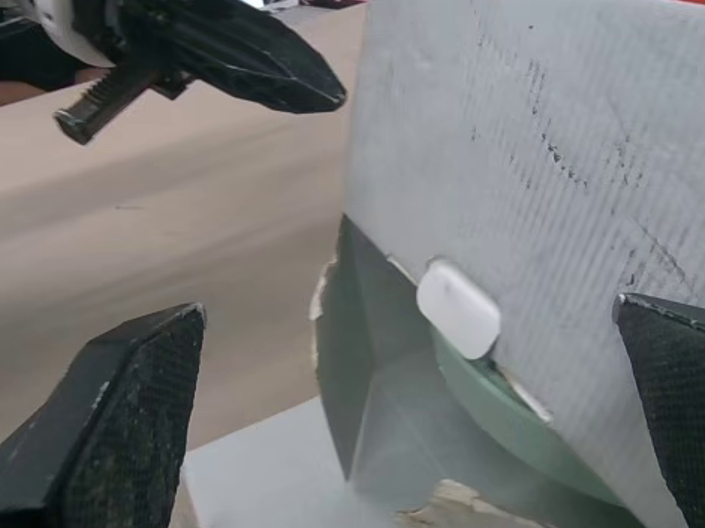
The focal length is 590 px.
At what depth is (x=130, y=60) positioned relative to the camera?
0.754 ft

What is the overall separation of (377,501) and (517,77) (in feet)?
0.474

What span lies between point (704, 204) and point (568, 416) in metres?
0.047

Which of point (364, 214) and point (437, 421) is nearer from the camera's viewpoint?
point (364, 214)

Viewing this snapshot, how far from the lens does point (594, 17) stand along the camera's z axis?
0.342 ft

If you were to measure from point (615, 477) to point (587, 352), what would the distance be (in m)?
0.023

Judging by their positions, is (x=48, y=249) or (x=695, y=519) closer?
(x=695, y=519)

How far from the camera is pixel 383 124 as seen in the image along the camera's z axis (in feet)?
0.553

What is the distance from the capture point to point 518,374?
0.417ft

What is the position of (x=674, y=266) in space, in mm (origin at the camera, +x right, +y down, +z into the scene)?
(52, 1, 96)

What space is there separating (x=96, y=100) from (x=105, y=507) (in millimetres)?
193

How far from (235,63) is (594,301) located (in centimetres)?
15.8

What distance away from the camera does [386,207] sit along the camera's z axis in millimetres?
172

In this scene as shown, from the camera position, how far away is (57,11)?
0.724 feet

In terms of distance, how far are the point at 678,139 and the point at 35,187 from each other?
457mm

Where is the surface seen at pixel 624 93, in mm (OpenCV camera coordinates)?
(46, -29, 101)

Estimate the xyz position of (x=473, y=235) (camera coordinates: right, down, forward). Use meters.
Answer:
(0.028, -0.006, 0.138)

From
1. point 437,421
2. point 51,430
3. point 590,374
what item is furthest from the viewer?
point 437,421

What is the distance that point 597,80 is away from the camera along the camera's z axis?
105mm

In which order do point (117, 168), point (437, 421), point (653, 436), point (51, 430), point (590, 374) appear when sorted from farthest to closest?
point (117, 168), point (437, 421), point (590, 374), point (653, 436), point (51, 430)

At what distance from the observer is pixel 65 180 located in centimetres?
44.8

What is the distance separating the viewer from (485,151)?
131mm

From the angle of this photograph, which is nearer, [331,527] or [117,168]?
[331,527]
